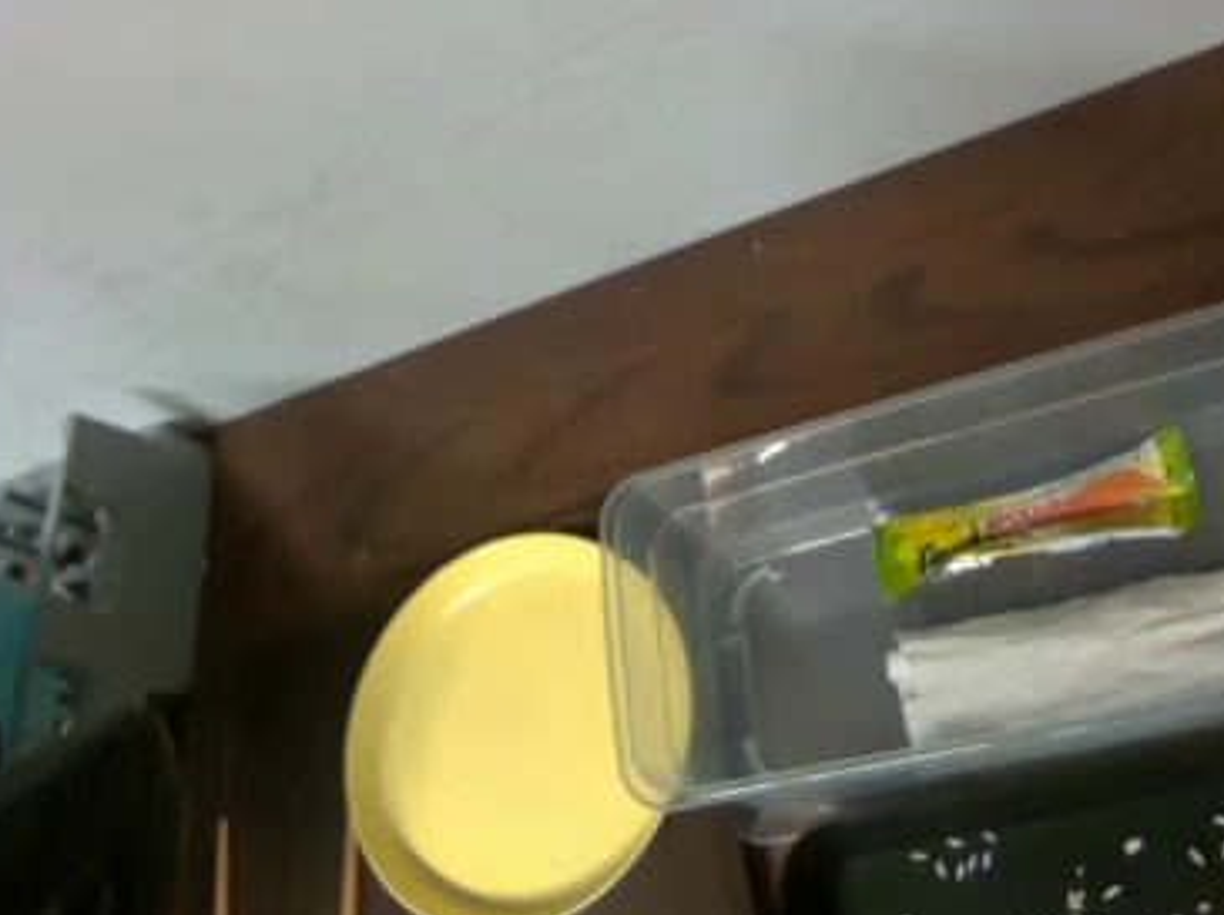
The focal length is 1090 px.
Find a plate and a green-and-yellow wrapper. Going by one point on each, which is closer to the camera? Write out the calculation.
Plate: pixel (504, 829), depth ≈ 51.4 cm
Green-and-yellow wrapper: pixel (1125, 497), depth ≈ 44.5 cm
Comparison: 44.5 < 51.4
Closer to the camera: green-and-yellow wrapper
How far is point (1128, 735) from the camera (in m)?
0.395
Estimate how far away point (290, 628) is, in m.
0.619
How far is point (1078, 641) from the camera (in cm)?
42.3
